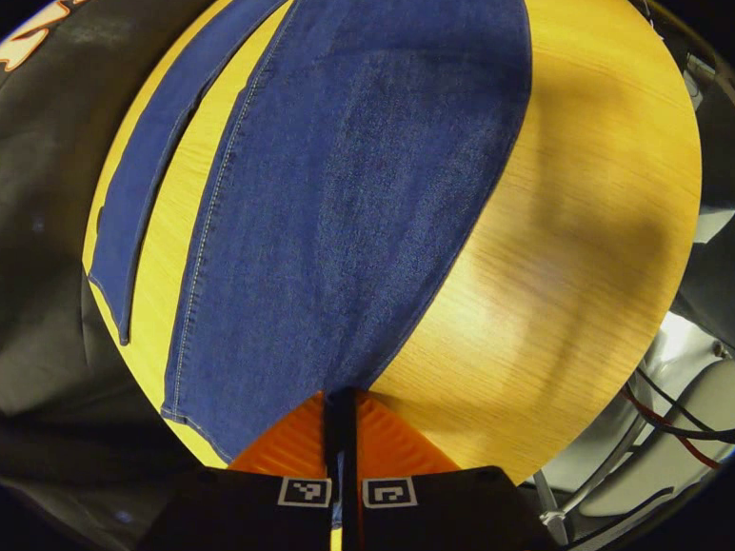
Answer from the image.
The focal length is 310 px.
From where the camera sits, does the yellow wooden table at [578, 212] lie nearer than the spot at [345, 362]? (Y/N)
Y
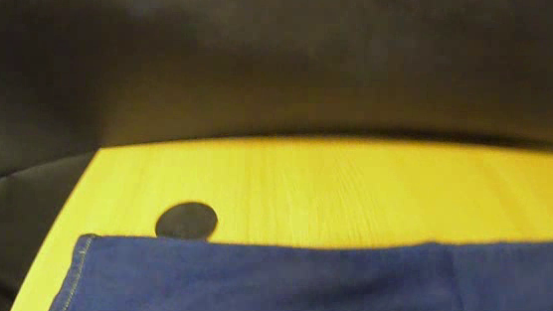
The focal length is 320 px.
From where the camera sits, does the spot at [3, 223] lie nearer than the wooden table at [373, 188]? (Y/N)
N
